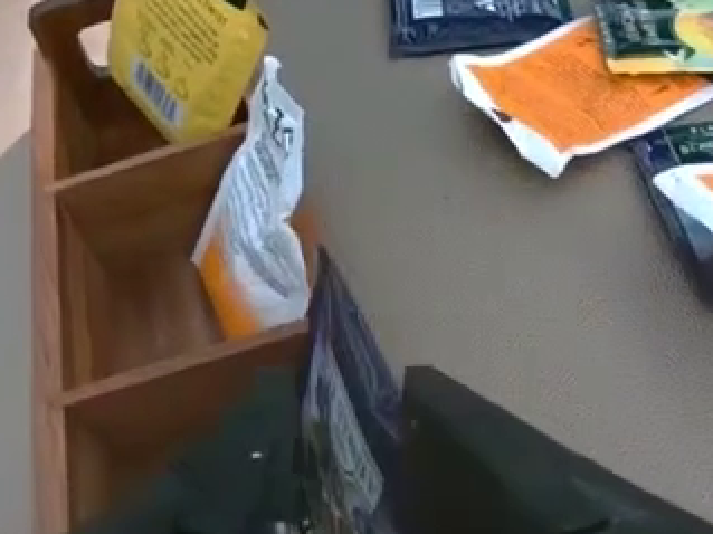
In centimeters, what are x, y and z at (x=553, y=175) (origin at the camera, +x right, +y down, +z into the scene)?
(6.5, -3.1, 24.9)

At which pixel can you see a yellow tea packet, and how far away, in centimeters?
(182,10), 22.5 centimeters

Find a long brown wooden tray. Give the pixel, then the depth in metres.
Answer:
(79, 202), 0.213 metres

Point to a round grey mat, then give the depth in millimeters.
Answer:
[537,358], 212 millimeters

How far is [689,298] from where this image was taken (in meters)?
0.219

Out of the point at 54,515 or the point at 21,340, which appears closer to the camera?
the point at 54,515

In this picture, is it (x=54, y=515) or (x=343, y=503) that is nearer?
(x=343, y=503)

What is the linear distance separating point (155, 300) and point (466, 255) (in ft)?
0.335

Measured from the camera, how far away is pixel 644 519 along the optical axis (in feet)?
0.212

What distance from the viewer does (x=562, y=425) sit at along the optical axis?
198 millimetres

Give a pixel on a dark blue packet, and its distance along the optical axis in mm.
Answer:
(352, 452), 120 mm

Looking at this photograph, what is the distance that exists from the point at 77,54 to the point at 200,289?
0.343ft

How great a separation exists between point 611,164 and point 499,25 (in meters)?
0.089

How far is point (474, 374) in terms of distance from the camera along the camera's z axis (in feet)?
0.691

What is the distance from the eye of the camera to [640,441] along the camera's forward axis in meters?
0.193

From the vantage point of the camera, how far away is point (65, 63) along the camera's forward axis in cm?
25.9

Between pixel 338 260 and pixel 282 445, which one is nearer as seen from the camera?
pixel 282 445

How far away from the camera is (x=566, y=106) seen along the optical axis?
0.270 metres

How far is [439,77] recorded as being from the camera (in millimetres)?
299

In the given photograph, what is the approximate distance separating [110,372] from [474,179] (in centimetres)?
13.9

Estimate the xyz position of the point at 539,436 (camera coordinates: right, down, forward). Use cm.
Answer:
(2.0, 1.9, 8.2)
